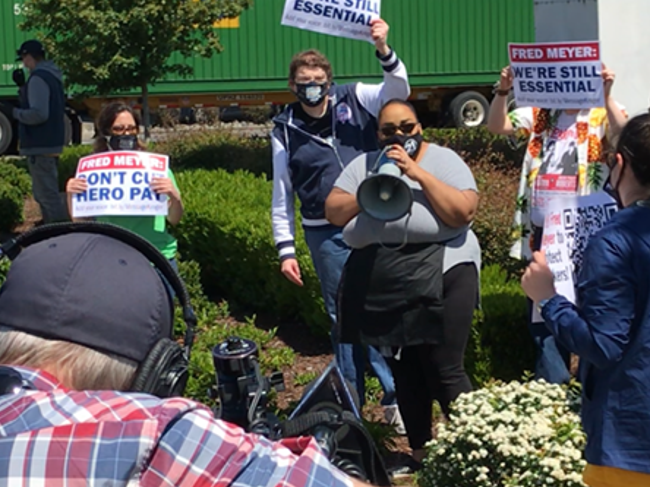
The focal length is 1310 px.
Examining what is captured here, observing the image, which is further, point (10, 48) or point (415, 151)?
point (10, 48)

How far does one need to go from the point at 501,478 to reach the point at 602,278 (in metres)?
1.55

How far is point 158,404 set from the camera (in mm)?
1787

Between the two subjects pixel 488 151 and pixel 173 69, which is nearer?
pixel 488 151

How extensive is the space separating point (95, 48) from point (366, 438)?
563 inches

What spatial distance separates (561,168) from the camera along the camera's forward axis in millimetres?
5686

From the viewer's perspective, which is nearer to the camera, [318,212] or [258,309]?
[318,212]

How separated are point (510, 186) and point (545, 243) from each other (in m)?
5.10

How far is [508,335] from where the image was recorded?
21.4 feet

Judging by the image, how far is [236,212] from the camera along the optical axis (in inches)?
385

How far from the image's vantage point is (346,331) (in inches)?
219

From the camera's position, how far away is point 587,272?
350 cm

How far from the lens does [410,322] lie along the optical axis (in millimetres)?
5369

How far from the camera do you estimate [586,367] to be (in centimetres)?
363

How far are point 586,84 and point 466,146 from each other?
7243 mm

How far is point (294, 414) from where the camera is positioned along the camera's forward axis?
7.35ft

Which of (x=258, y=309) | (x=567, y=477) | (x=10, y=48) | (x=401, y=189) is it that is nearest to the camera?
(x=567, y=477)

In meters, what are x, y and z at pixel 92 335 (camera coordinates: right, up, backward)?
(-0.34, -0.14, -1.94)

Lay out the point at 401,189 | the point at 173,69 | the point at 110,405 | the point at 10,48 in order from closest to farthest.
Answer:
the point at 110,405 → the point at 401,189 → the point at 173,69 → the point at 10,48

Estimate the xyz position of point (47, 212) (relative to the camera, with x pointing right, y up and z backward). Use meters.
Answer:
(-2.53, 0.28, -12.09)

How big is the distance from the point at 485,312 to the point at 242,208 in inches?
150

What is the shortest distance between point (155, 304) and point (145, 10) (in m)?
14.2

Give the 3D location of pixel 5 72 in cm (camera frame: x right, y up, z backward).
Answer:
(-553, 296, -2299)
